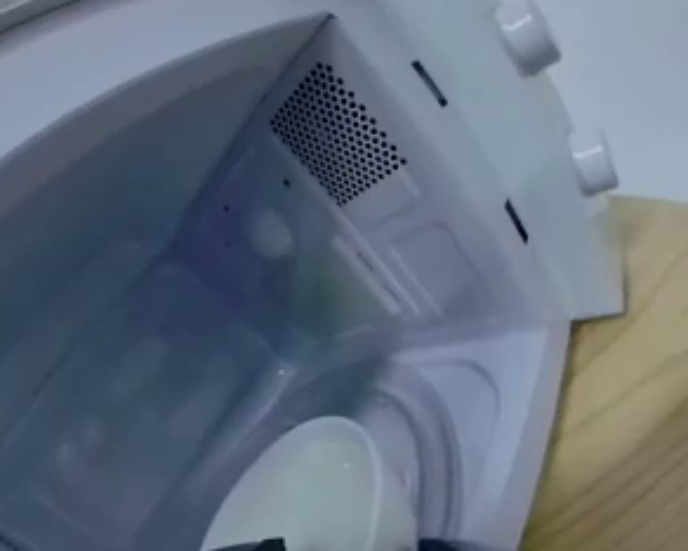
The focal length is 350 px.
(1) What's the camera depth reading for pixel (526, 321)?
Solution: Pixel (526, 321) sits about 0.176 meters away.
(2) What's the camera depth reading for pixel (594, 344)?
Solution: Pixel (594, 344) sits about 0.194 meters away.
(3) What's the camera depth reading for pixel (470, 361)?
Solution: Pixel (470, 361) sits about 0.196 meters away.
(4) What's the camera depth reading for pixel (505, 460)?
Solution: Pixel (505, 460) sits about 0.132 meters away.
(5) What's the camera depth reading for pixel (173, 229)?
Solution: Pixel (173, 229) sits about 0.282 meters away.
